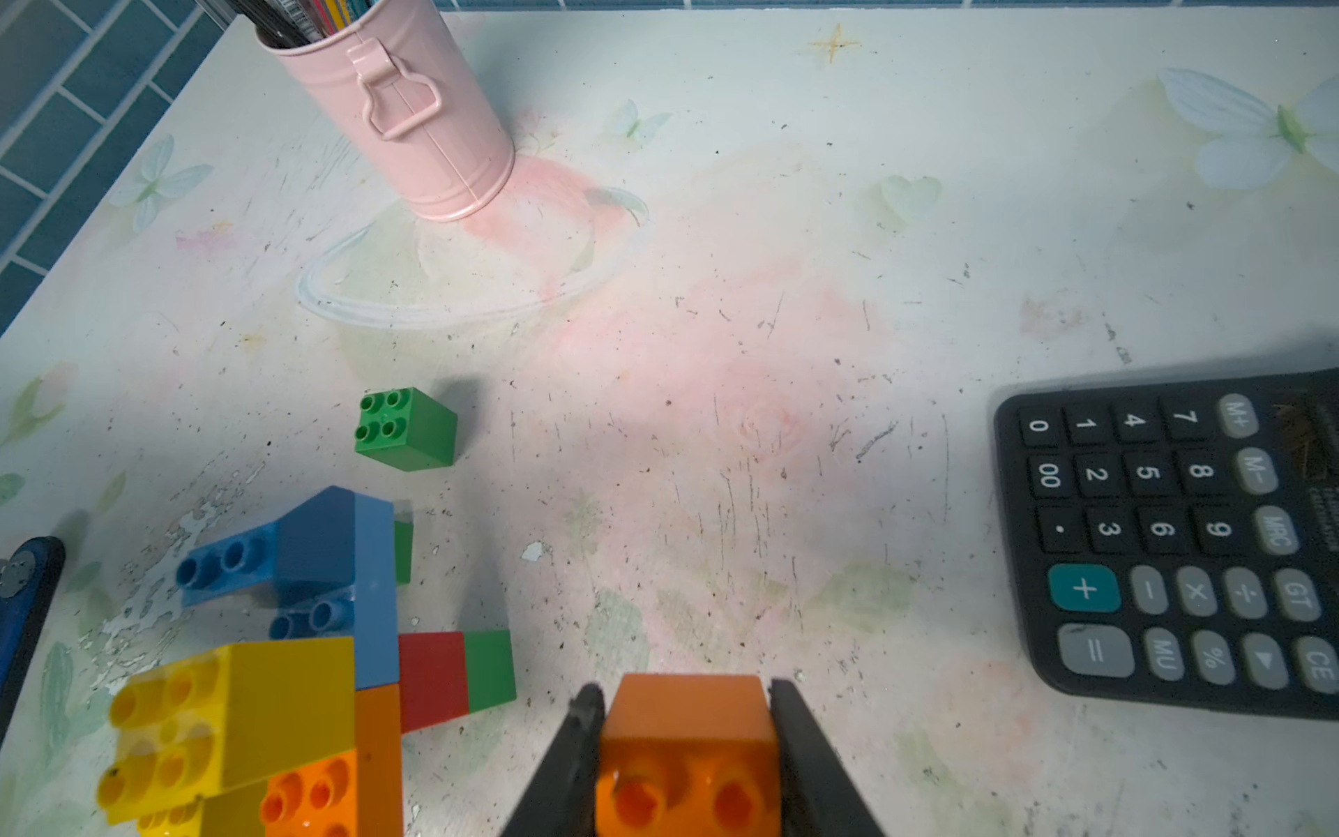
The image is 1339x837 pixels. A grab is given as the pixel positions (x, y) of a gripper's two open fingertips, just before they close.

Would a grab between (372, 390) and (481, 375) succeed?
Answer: No

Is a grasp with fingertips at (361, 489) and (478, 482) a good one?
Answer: No

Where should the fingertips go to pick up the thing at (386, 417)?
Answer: [[372, 469], [463, 403]]

